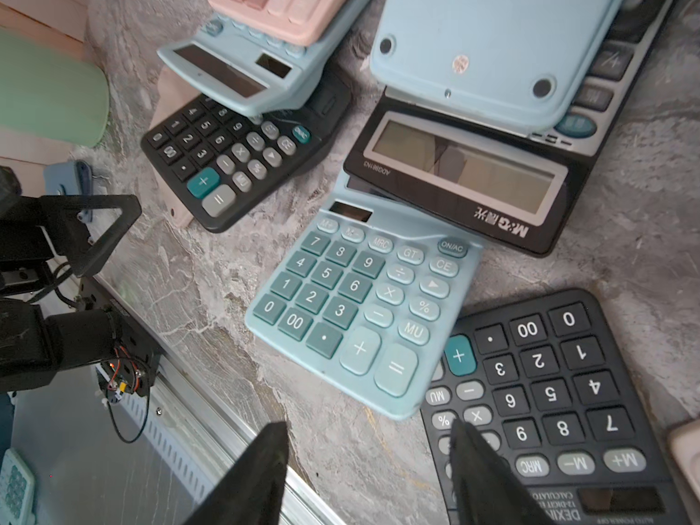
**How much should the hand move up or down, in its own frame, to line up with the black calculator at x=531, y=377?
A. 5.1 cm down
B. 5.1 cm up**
A

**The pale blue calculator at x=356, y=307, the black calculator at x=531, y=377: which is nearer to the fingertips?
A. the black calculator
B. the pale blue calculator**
B

